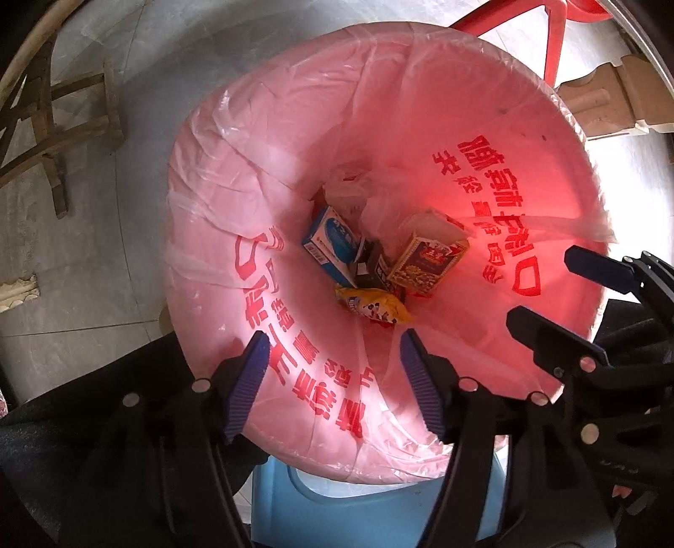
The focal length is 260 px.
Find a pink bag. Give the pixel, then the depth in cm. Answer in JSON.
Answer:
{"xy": [421, 97], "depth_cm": 12.9}

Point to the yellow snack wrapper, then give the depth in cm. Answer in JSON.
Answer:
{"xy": [373, 307], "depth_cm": 27.2}

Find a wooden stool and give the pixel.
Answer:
(69, 138)

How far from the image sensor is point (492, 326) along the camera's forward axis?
0.198m

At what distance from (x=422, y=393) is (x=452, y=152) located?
0.185 m

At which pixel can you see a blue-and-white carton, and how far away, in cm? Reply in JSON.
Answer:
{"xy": [331, 245], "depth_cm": 29.5}

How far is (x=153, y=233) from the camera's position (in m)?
0.353

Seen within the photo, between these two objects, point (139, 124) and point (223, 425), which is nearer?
point (223, 425)

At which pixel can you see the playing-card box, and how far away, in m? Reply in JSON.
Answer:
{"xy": [430, 259], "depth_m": 0.270}

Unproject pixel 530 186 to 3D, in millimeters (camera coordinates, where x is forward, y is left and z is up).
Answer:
(149, -147, 65)

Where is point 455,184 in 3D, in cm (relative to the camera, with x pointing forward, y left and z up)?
(21.9, -11.2, 8.2)

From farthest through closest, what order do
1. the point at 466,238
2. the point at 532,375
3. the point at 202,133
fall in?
the point at 466,238 > the point at 532,375 > the point at 202,133

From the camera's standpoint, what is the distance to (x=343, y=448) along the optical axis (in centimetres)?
12.5

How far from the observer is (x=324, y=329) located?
22.9cm

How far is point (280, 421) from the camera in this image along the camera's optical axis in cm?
11.6

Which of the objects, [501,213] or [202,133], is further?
[501,213]

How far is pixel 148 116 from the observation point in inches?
12.02

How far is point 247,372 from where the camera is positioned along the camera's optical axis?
0.302 feet

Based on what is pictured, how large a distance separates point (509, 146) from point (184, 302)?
22.3 centimetres

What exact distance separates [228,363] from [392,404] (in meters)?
0.127

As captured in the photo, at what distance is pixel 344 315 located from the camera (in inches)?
10.65

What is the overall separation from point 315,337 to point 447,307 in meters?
0.145
